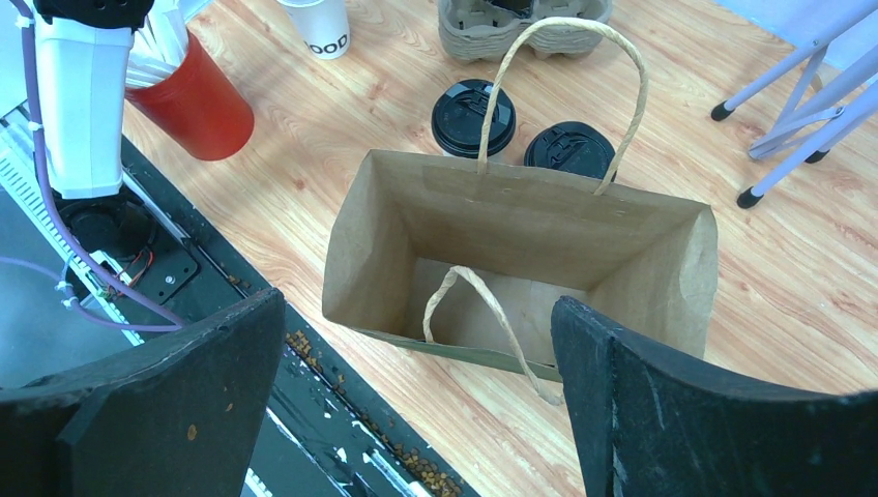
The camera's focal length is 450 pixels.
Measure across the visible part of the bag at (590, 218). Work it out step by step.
True size ≈ 19.5 cm
Edge pixels: (413, 153), (718, 265)
Size in pixels = √((718 − 413)² + (265 − 153)²) = 325 px
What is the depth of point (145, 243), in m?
0.55
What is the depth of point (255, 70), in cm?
64.6
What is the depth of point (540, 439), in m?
0.47
